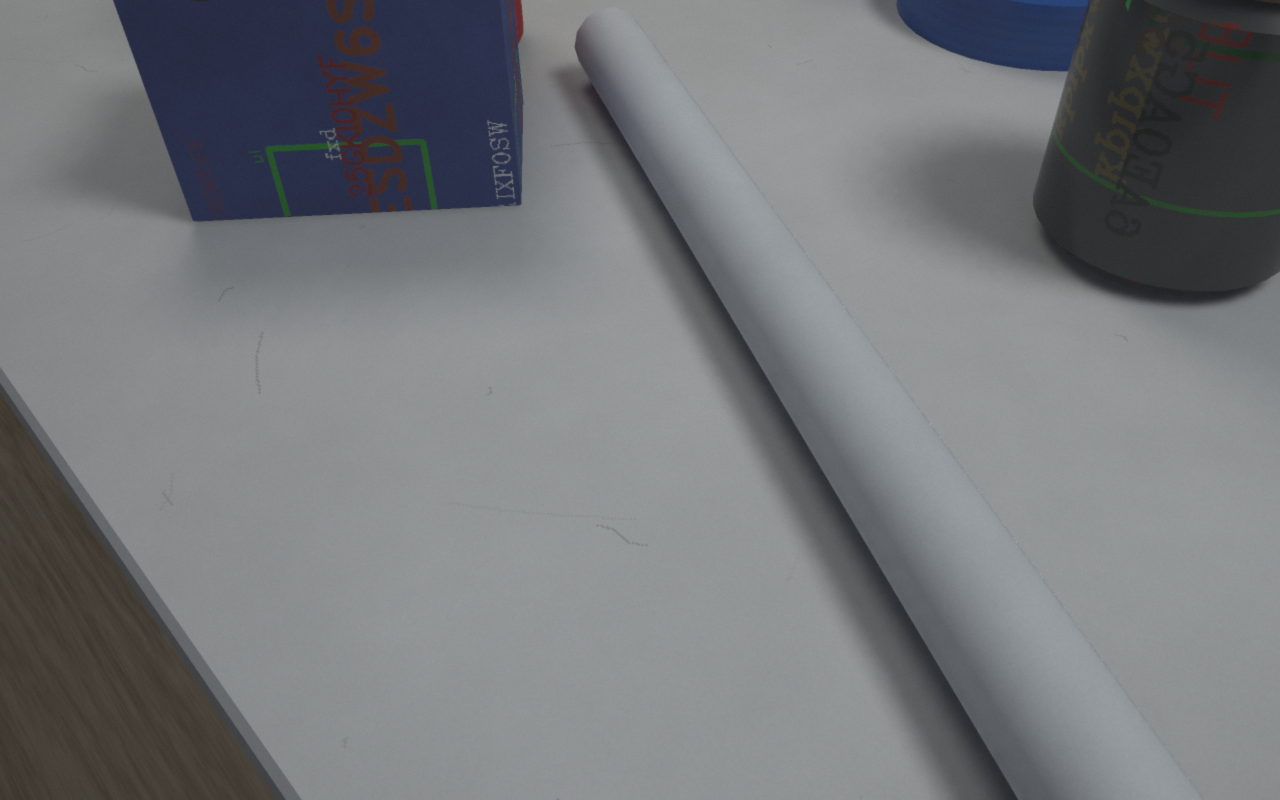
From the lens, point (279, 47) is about 283mm away.
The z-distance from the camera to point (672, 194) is 297mm.
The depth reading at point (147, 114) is 369mm.
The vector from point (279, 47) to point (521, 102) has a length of 94mm.
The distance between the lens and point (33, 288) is 296mm.
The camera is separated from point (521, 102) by 358mm.
